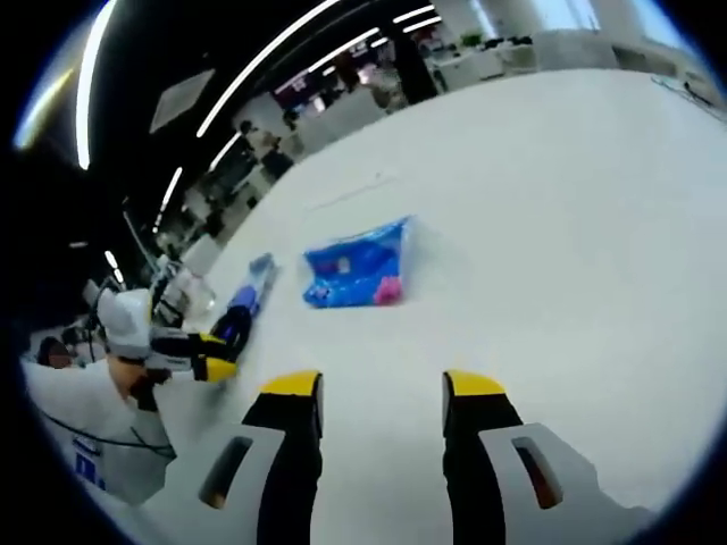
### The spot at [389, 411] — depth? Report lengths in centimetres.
15.0

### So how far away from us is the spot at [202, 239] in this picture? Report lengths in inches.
68.9

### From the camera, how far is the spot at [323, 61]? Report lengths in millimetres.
2572

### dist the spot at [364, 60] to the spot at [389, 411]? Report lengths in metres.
3.558

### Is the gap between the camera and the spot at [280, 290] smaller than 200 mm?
no

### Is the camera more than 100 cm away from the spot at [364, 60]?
yes

